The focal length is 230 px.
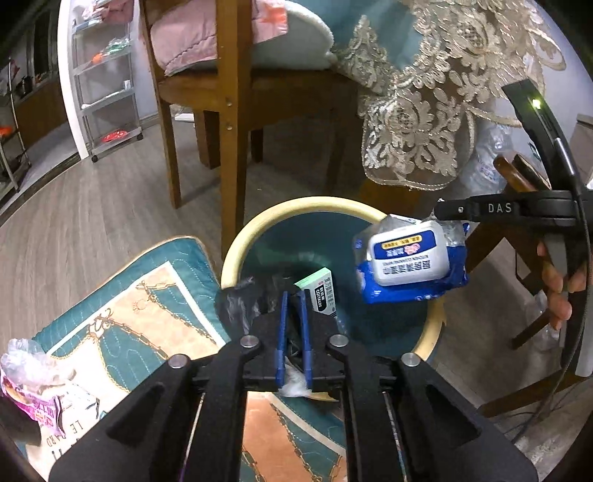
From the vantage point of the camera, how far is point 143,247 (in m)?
0.55

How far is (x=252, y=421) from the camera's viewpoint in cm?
16.0

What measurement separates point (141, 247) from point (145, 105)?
1109 mm

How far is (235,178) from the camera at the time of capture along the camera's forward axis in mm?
365

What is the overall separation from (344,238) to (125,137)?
1.30 m

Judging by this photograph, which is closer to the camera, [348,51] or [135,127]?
[348,51]

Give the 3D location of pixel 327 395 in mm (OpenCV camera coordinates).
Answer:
(28, 129, 160)

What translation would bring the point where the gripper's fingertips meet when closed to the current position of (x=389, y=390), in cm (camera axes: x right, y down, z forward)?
(3.4, 1.8, -6.7)

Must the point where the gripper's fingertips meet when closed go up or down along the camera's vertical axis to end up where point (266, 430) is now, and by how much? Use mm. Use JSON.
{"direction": "down", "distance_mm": 136}

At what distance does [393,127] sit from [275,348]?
0.986 ft

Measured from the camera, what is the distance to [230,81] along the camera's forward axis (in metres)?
0.24

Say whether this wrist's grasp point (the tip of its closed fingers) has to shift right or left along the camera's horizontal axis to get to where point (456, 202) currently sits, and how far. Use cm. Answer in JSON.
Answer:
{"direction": "right", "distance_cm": 14.5}

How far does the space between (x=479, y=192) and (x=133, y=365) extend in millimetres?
1484

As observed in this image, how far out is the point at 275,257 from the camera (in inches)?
13.20

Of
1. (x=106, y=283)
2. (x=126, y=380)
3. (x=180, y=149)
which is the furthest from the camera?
(x=180, y=149)

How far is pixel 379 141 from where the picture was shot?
29.4 cm

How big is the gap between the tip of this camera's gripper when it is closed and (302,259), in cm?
26.1

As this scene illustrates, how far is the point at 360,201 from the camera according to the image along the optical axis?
0.40 metres

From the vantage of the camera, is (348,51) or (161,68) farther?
(161,68)

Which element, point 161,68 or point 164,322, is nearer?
point 164,322

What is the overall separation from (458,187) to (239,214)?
115.3cm

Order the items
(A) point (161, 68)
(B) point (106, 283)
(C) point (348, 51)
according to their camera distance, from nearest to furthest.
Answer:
(B) point (106, 283)
(C) point (348, 51)
(A) point (161, 68)

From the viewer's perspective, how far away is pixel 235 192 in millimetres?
387

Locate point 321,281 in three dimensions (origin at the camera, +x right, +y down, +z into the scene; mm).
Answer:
(48, 69, 403)

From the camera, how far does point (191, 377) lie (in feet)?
0.21

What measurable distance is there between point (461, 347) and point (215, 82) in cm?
78.5

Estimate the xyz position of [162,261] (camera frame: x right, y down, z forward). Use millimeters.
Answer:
(-167, 23, 255)
